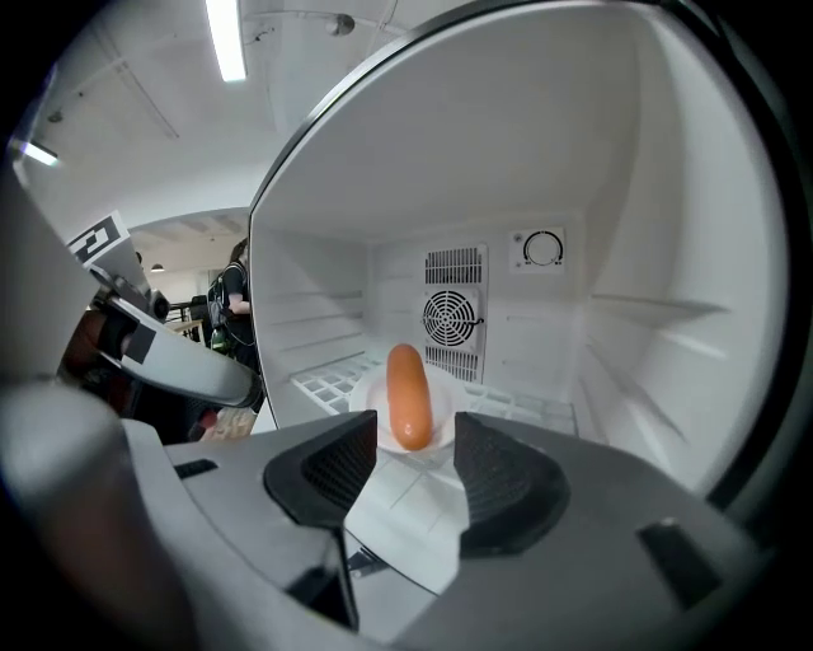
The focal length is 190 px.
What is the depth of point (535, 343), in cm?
21.5
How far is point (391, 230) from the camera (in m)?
0.30
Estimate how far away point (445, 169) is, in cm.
13.5
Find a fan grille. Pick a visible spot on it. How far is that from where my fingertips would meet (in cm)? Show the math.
Where the fingertips would meet: pixel (399, 408), depth ≈ 10.7 cm
Fan grille: pixel (450, 319), depth ≈ 27.8 cm
Ahead = object depth - fingertip depth = 27.8 - 10.7 = 17.1 cm
Right of the fingertips ≈ 6.4 cm
Down from the fingertips ≈ -5.1 cm
Total distance = √(ahead² + right² + down²) = √(17.1² + 6.4² + (-5.1)²) = 19.0 cm
